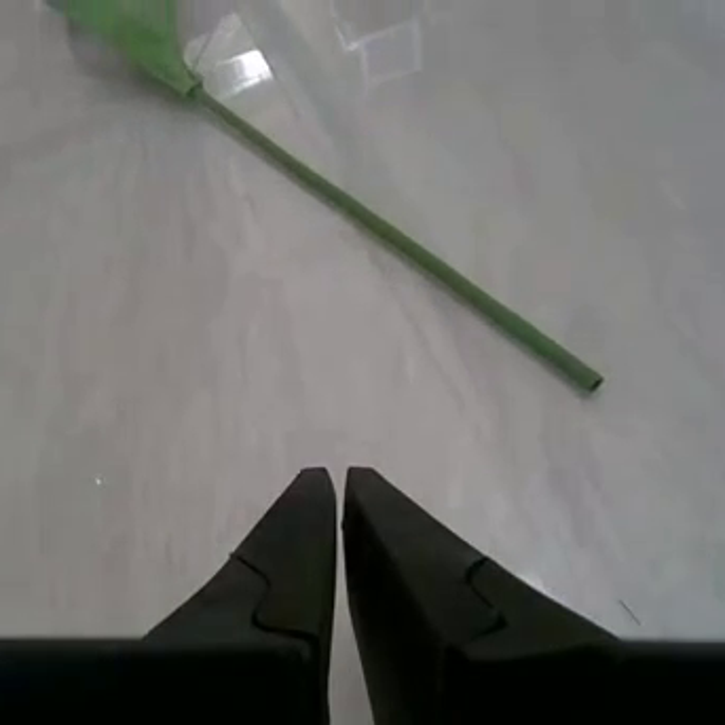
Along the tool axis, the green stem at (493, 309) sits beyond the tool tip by 73 mm.
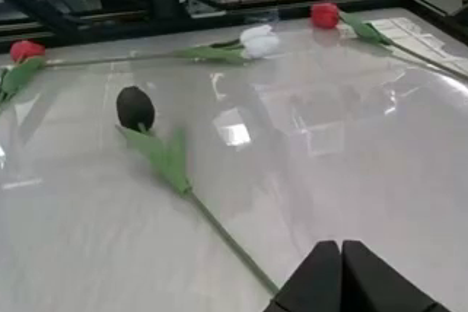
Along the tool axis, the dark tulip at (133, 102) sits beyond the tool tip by 315 mm.
